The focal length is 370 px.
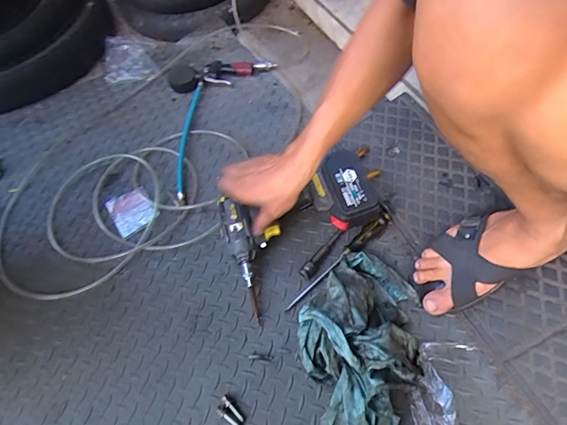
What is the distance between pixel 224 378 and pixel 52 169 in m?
0.615

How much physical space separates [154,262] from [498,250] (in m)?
0.563

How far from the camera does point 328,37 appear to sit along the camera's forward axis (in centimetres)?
100.7

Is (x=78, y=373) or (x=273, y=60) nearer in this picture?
(x=78, y=373)

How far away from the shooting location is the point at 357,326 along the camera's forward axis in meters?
0.482

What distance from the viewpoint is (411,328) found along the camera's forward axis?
0.573m

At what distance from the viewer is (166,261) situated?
68.5 centimetres

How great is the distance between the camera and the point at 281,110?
0.877 m

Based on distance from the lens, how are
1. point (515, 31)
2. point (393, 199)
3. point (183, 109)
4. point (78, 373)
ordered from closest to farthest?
1. point (515, 31)
2. point (78, 373)
3. point (393, 199)
4. point (183, 109)

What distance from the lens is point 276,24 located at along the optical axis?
1065mm

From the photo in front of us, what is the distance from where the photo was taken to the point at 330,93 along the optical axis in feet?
1.599

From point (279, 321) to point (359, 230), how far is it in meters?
0.207

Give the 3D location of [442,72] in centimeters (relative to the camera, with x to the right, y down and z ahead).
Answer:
(8.8, -7.8, 20.7)

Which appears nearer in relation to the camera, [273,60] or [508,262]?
[508,262]

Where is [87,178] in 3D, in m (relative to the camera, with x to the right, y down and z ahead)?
(-0.426, -0.075, 0.814)

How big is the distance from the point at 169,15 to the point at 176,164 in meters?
0.473

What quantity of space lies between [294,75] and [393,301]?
0.610 metres

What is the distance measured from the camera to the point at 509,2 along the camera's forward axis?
0.165 meters

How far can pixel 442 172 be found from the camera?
0.672m

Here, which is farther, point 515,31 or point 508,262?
point 508,262

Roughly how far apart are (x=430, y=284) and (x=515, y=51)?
0.472 m

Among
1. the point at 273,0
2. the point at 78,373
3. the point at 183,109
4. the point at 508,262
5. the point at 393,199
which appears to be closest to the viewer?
the point at 508,262

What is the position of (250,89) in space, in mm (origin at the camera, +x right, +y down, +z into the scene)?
(-83, -307, 928)
